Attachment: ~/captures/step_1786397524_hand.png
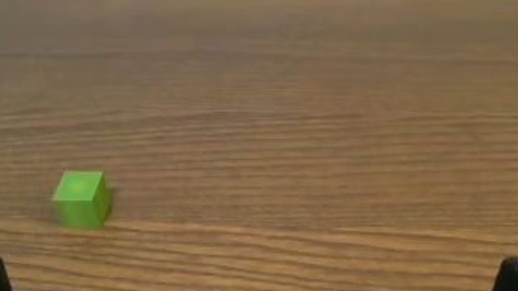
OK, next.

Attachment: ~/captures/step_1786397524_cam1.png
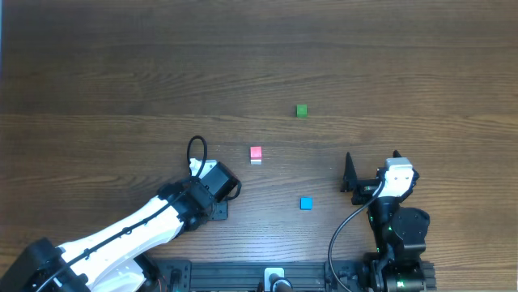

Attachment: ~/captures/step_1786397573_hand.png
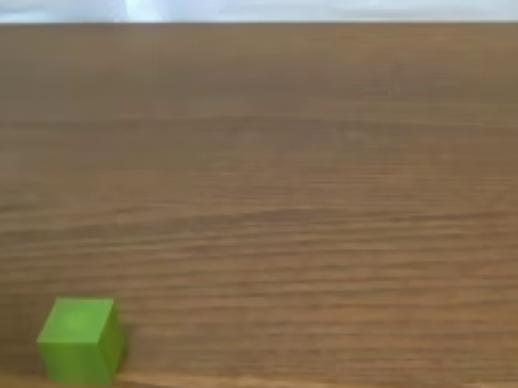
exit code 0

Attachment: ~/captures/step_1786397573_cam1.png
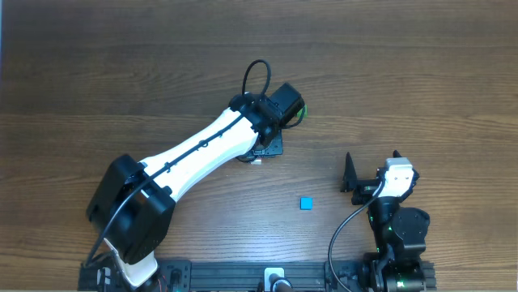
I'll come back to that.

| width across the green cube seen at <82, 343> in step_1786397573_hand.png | 4 centimetres |
